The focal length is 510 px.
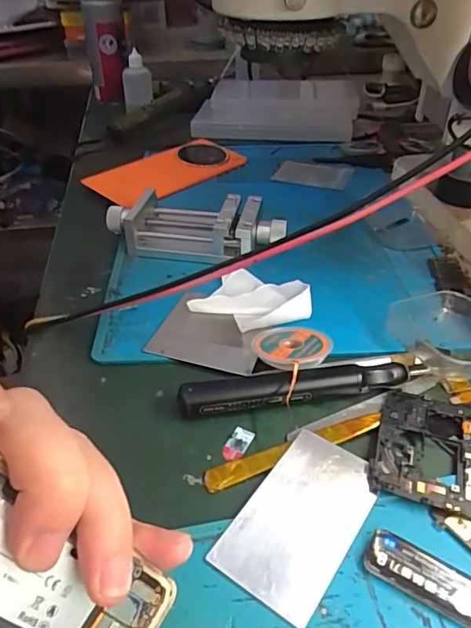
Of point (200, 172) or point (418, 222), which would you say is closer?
point (418, 222)

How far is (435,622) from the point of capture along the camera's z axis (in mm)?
187

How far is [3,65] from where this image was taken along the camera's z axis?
0.794 metres

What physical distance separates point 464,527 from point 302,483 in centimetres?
7.0

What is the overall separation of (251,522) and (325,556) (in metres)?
0.033

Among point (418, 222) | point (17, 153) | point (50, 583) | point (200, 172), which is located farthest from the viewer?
point (17, 153)

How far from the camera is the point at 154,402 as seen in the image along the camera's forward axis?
279mm

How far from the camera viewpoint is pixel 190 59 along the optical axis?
0.864 m

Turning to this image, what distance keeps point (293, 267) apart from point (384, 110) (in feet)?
1.364

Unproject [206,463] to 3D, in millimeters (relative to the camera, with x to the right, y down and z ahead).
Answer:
(-14, 72, 247)

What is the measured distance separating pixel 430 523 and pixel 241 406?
10.1 centimetres

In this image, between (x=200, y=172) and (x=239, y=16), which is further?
(x=200, y=172)

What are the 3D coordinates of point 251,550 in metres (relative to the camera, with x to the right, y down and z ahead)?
(0.007, 0.097, 0.208)

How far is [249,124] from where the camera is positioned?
590mm

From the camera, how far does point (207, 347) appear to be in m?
0.305

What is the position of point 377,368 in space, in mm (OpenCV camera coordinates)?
(78, 30, 278)

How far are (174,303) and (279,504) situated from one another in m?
0.160

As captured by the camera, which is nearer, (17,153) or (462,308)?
(462,308)

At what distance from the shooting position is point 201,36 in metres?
0.884

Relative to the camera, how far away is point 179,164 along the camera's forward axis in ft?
1.743

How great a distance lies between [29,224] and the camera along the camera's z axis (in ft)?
3.111

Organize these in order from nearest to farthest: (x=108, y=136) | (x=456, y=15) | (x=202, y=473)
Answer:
(x=202, y=473)
(x=456, y=15)
(x=108, y=136)

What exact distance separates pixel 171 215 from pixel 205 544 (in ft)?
0.881
